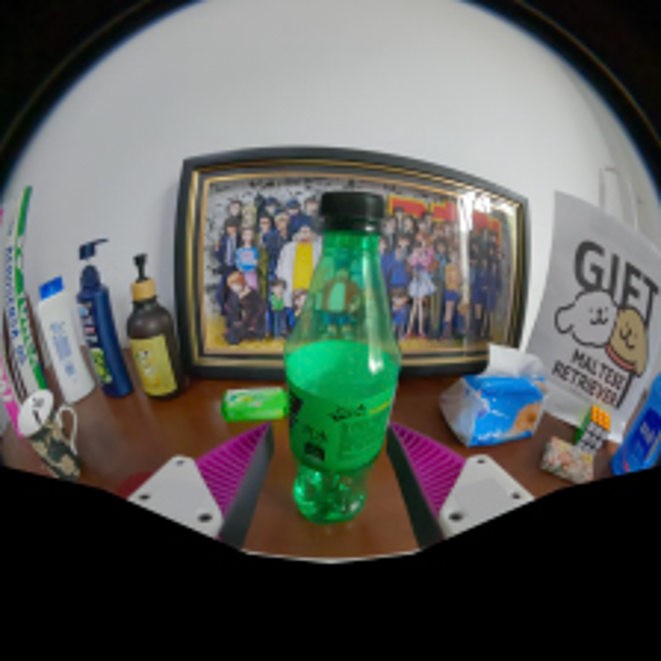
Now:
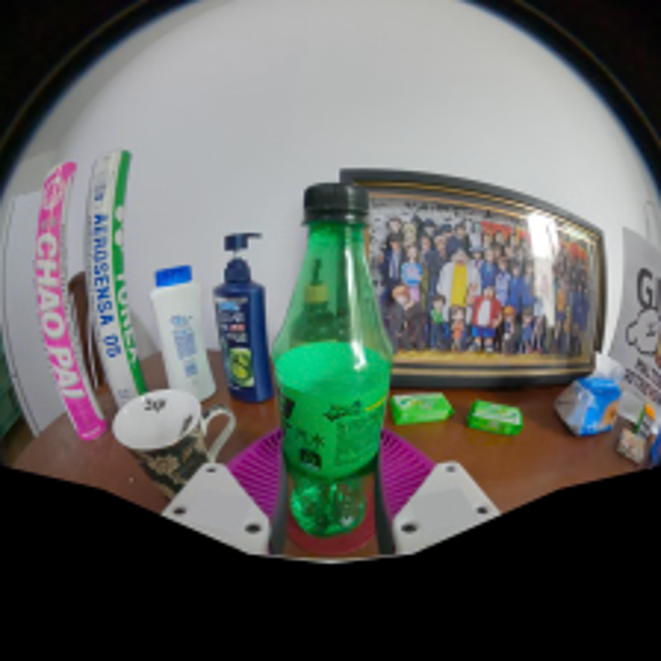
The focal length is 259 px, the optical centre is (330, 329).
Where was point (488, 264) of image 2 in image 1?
hidden
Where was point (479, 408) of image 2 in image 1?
hidden
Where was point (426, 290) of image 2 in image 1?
[265, 275]
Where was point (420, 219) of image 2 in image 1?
[262, 198]
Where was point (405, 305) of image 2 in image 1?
[240, 293]
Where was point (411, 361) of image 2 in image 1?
[256, 352]
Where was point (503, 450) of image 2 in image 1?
hidden
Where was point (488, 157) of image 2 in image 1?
[367, 122]
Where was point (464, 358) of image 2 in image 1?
hidden
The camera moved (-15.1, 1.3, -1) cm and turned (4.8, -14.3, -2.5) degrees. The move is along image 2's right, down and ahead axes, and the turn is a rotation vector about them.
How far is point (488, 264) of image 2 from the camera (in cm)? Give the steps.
Match in image 1: hidden, so can't triangulate
Depth ≈ 36.3 cm
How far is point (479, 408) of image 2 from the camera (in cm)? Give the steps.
Match in image 1: hidden, so can't triangulate
Depth ≈ 30.9 cm
